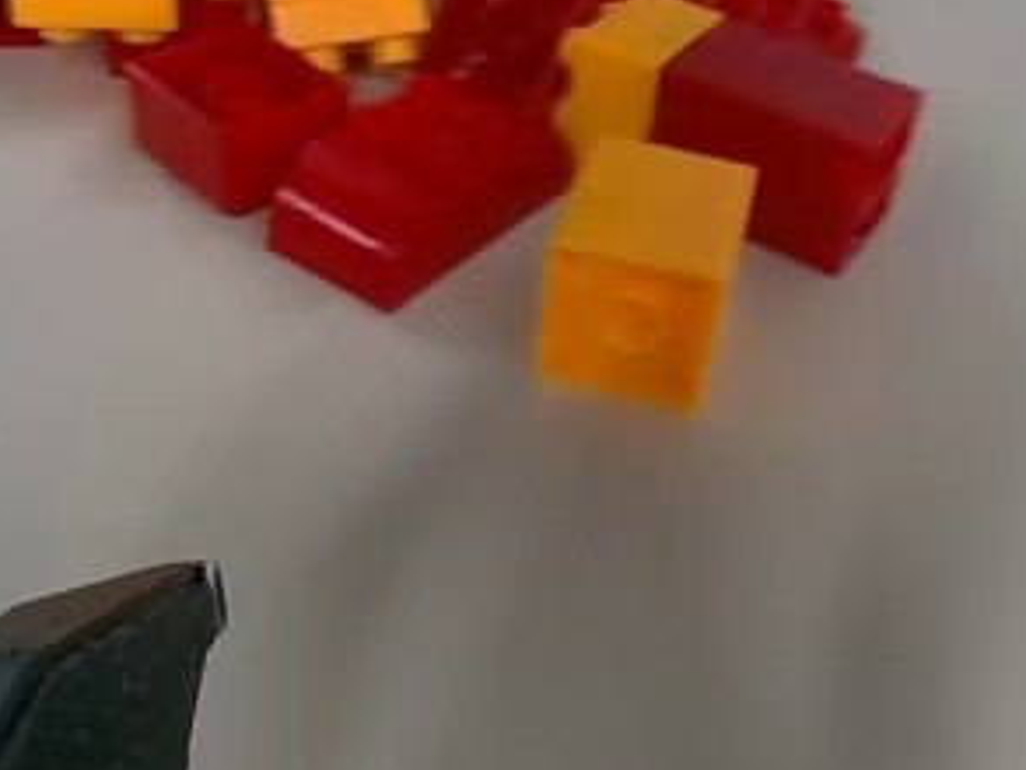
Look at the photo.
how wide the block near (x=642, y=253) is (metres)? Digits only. 0.030
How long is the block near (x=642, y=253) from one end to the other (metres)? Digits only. 0.045
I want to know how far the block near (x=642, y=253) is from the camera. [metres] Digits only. 0.228
